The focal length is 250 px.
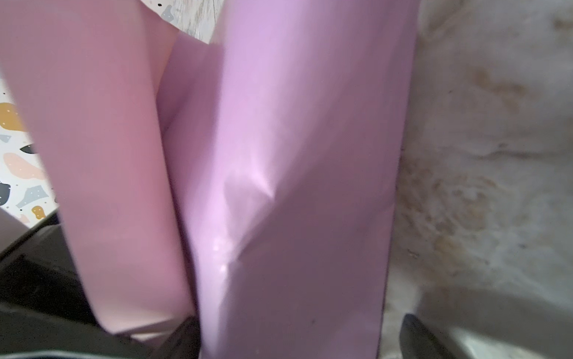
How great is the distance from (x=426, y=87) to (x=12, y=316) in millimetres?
165

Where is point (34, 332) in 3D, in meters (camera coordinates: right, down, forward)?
(-0.085, 0.049, 0.089)

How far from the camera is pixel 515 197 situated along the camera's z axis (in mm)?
67

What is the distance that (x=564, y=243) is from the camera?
0.06m

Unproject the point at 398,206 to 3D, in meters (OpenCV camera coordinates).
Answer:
(0.047, 0.010, 0.100)

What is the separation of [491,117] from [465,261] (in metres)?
0.04

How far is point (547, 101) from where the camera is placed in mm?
61

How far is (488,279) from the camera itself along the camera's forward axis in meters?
0.07

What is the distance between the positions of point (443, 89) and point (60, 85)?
0.373ft

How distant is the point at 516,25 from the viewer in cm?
6.6

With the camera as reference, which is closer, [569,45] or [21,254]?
[569,45]

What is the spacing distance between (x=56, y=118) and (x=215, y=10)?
0.953ft

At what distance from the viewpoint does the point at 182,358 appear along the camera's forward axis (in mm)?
80

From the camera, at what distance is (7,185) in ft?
1.92

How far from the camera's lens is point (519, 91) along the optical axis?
6.6cm

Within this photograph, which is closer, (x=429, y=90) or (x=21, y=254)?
(x=429, y=90)

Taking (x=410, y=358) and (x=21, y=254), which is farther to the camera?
(x=21, y=254)
